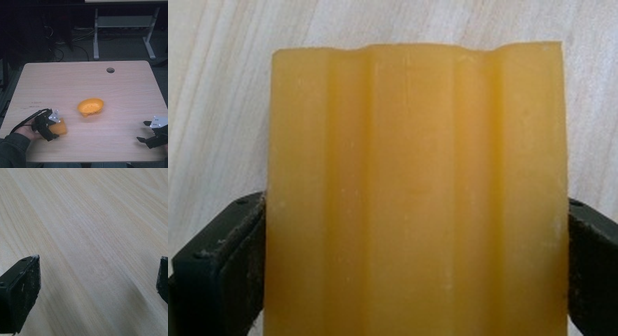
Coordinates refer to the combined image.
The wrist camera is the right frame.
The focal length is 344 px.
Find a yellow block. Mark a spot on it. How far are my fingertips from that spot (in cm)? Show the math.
Where the fingertips would meet: pixel (402, 212), depth ≈ 11.4 cm
Yellow block: pixel (416, 213), depth ≈ 7.2 cm
Forward = object depth - fingertip depth = 7.2 - 11.4 = -4.2 cm
Right of the fingertips ≈ 0.0 cm
Down from the fingertips ≈ -0.2 cm
Distance = √(forward² + right² + down²) = √((-4.2)² + 0.0² + (-0.2)²) = 4.2 cm
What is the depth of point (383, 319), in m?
0.073
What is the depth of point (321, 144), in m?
0.076
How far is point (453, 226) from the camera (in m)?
0.073
